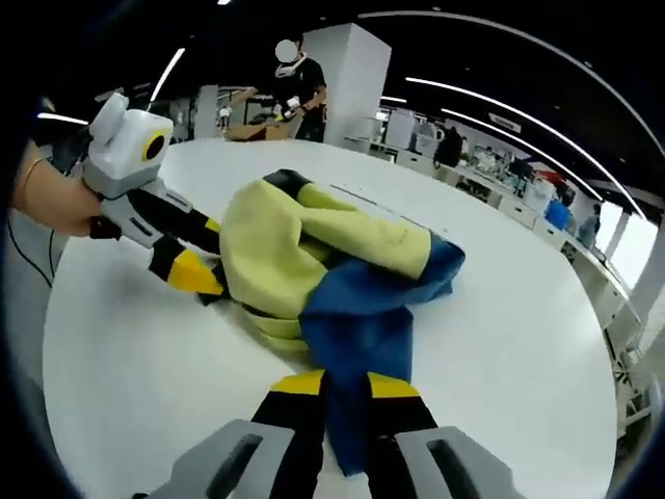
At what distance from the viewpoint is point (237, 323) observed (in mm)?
138

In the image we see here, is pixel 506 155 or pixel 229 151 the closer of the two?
pixel 229 151

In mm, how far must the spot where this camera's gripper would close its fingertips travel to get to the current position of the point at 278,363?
49

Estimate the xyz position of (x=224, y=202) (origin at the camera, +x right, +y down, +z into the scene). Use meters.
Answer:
(-0.188, -0.109, 0.309)

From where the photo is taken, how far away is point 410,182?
24.79 inches

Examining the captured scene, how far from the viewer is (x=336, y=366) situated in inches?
4.41

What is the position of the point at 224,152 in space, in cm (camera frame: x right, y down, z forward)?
(-44.8, -45.3, 67.6)

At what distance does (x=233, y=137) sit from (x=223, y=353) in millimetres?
1300

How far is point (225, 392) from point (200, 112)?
6.24m

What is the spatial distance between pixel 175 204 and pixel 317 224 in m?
0.14

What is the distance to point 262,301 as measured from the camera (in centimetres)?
13.0

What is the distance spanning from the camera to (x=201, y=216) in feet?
0.57

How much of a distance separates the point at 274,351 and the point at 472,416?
0.481ft

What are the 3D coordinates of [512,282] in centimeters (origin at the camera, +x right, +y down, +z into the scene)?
(26.9, 2.0, 26.8)

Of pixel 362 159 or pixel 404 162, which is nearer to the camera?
pixel 362 159

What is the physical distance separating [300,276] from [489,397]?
17.3 centimetres

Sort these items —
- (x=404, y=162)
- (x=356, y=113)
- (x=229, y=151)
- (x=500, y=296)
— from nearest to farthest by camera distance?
(x=500, y=296) → (x=229, y=151) → (x=404, y=162) → (x=356, y=113)

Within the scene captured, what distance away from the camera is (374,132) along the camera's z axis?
219.5 cm

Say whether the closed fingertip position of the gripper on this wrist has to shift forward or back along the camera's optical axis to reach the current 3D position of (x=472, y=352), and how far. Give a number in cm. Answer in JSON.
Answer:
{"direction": "forward", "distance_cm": 3.1}

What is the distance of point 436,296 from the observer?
0.681 ft

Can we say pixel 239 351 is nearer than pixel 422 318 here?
Yes

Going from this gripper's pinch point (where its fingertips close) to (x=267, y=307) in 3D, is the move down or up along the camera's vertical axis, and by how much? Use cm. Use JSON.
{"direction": "up", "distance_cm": 3.2}

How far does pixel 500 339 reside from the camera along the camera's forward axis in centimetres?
17.4

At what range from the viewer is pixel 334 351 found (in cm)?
11.8

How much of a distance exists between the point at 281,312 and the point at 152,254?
0.10 meters

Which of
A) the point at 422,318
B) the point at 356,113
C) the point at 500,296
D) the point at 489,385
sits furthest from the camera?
the point at 356,113

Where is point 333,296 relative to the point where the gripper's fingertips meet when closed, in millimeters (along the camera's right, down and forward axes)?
(-16, -39, 6)
